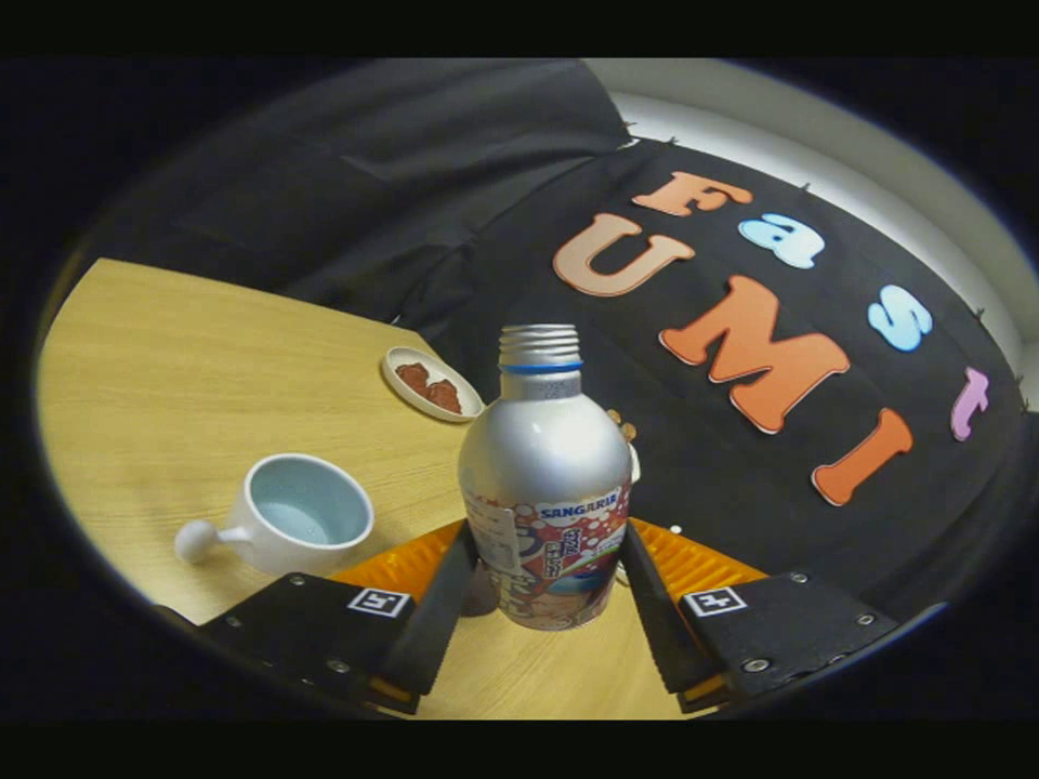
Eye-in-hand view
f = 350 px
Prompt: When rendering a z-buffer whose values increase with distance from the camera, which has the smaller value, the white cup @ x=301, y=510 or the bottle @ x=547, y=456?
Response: the bottle

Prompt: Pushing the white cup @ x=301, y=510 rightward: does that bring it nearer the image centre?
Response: yes

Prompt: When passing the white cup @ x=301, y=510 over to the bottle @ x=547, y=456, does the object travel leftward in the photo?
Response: no

